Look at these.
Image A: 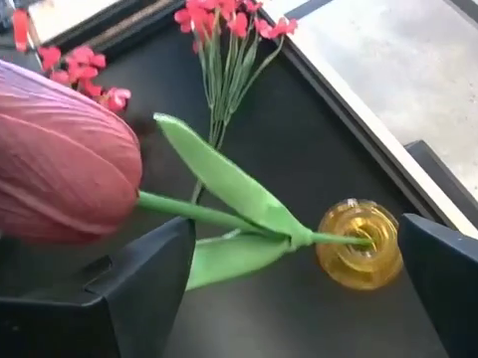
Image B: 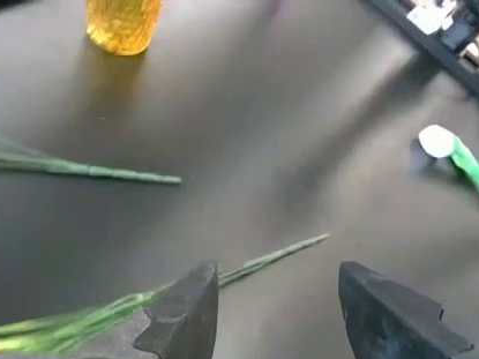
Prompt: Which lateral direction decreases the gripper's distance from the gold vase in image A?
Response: right

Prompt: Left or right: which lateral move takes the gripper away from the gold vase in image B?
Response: right

